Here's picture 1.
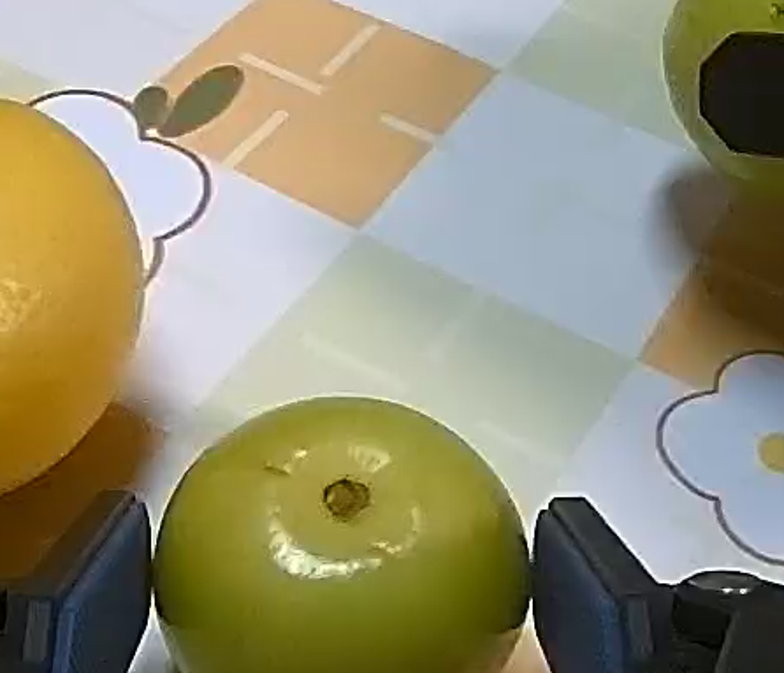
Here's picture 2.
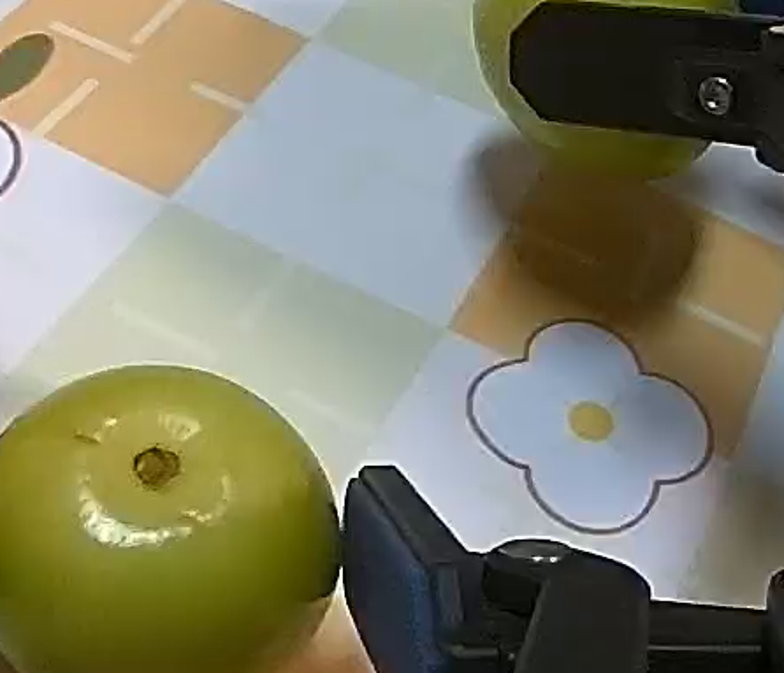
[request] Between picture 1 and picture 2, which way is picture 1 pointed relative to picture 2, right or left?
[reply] Left
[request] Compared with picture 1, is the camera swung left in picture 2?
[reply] No
